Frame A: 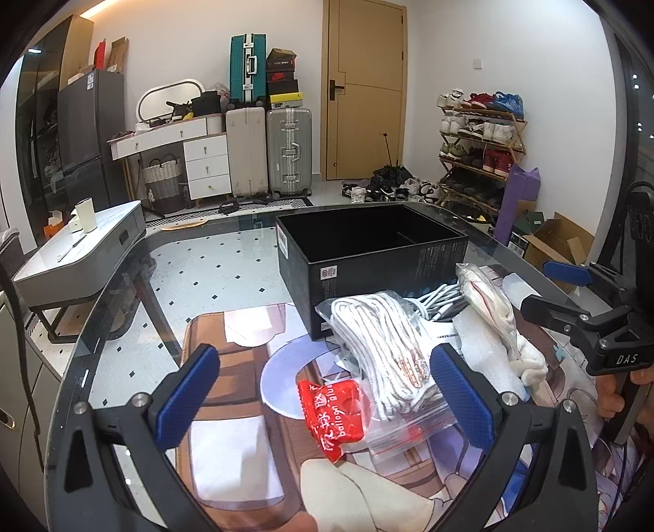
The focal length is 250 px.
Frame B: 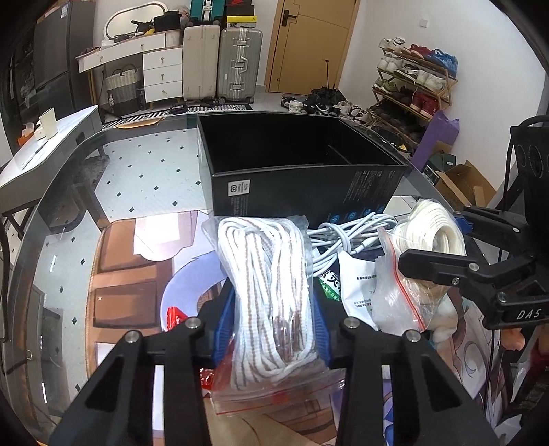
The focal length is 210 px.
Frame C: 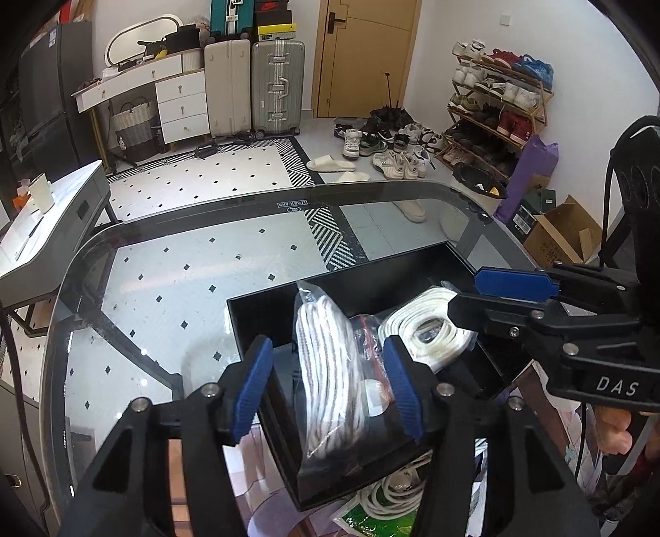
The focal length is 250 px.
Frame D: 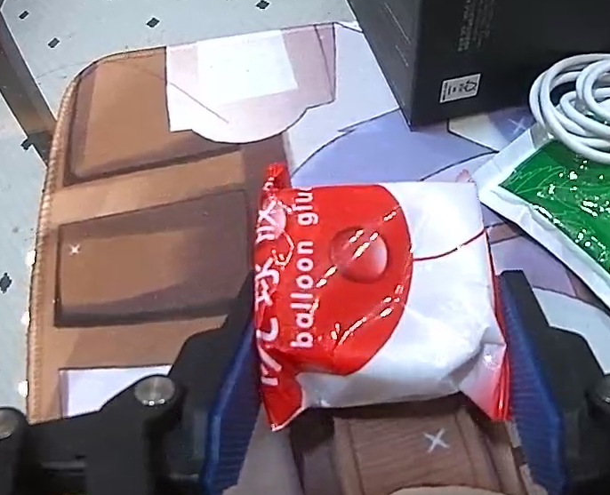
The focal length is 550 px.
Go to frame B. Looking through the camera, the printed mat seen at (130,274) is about 136 mm away.
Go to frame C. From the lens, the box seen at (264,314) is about 154 mm away.
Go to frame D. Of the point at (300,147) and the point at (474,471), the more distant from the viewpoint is the point at (300,147).
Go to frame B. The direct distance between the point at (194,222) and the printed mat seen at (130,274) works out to 75 mm.
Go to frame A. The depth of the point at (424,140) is 2111 mm.
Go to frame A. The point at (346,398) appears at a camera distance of 143 mm.
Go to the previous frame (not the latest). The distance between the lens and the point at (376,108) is 2046 mm.
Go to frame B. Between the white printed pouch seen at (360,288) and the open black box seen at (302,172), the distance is 89 mm.
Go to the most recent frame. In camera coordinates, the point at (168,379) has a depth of 85 mm.
